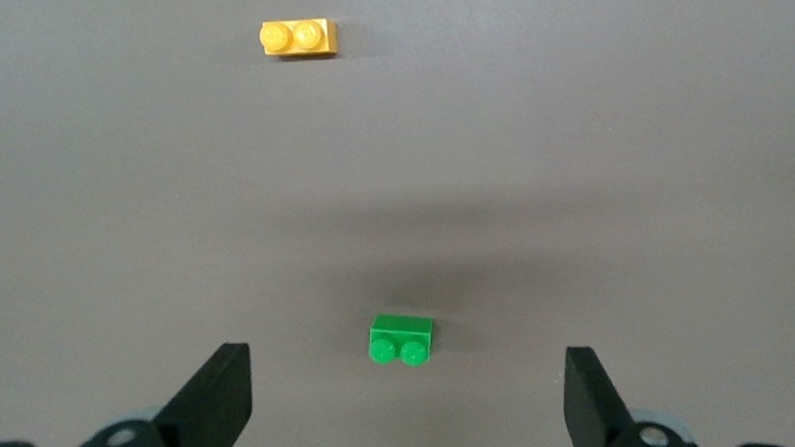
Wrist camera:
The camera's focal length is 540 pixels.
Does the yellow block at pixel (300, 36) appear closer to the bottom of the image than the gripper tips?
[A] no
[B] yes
A
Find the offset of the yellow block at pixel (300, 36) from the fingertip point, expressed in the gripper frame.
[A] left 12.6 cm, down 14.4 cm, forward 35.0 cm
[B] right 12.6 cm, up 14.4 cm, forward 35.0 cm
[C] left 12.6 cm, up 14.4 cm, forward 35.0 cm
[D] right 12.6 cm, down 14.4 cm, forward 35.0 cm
C
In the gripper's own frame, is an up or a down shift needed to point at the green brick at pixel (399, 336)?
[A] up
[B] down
B
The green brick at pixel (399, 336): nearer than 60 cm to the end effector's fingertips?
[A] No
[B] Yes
B
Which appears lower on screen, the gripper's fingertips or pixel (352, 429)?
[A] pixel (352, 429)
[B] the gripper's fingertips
A
